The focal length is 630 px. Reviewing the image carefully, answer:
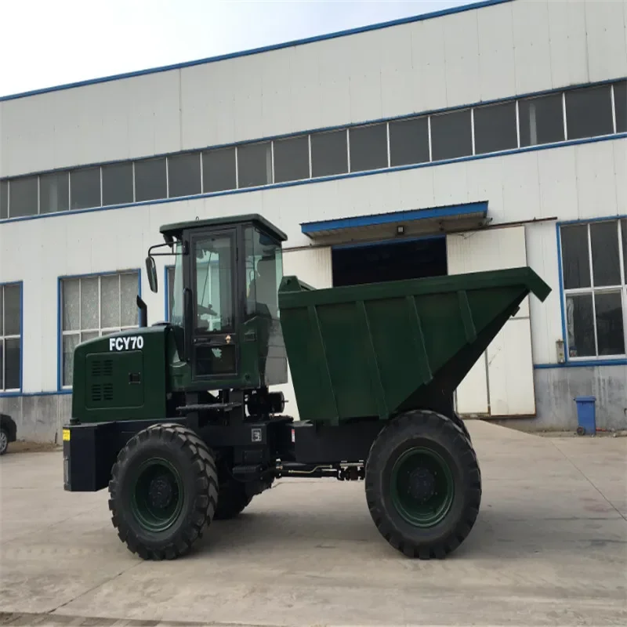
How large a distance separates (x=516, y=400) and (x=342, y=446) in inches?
410

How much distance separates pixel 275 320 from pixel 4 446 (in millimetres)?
13161

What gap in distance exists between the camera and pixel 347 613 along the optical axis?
4.45m

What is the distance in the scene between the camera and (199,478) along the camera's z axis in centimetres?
593

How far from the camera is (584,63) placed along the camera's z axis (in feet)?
50.7

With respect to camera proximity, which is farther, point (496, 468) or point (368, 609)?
point (496, 468)

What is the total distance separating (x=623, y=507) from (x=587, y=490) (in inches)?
43.2

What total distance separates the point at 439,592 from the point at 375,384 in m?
1.84

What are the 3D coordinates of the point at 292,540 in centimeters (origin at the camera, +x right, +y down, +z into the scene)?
(-22, 237, 655)

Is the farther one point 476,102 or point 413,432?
point 476,102

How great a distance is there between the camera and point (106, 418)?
6.83 m

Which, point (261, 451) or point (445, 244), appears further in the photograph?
point (445, 244)

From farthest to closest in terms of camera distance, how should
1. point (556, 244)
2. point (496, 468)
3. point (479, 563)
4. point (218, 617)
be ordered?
point (556, 244)
point (496, 468)
point (479, 563)
point (218, 617)

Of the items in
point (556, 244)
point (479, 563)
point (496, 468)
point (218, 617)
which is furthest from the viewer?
point (556, 244)

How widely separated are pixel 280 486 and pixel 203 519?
4138 millimetres

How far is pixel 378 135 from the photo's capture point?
55.6 feet

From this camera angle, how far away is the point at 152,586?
524 centimetres

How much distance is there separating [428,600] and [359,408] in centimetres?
183

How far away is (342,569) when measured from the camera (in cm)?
547

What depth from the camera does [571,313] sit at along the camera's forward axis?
611 inches

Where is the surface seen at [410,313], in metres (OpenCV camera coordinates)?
(0.89, 0.00, 5.74)

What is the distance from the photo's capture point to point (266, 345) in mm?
6543

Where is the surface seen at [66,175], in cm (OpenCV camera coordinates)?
(-788, -438, 1995)
